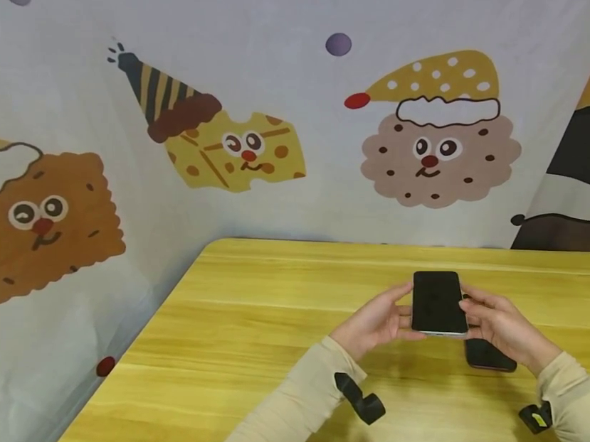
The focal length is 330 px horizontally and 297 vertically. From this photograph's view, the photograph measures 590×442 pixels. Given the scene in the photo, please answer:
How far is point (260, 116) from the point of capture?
606 mm

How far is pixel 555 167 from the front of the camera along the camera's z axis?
0.51 m

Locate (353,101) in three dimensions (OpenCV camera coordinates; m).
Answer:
(0.094, -0.210, 0.522)

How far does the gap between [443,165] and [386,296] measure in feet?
0.99

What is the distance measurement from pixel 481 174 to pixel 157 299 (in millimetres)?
676

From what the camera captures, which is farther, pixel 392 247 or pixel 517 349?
pixel 392 247

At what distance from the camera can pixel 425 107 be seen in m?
0.50

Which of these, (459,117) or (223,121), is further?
(223,121)

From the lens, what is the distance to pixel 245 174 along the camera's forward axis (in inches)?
28.01

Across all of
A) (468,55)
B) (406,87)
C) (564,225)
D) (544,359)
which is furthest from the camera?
(564,225)

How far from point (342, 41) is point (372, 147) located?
0.613 feet

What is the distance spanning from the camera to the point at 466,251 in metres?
0.68

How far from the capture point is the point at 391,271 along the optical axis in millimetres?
658

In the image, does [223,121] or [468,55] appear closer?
[468,55]

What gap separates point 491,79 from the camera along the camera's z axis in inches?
17.54

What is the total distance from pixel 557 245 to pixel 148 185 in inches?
32.82

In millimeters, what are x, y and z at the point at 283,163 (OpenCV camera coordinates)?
(-20, -125, 666)

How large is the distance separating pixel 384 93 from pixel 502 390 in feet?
1.69

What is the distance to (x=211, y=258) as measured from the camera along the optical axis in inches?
30.32

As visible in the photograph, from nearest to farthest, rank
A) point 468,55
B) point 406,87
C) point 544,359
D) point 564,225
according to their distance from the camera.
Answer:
point 544,359
point 468,55
point 406,87
point 564,225

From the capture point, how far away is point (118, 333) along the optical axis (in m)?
0.66

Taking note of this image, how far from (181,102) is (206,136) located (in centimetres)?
7.5

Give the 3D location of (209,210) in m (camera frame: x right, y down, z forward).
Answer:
(-0.193, -0.026, 0.811)
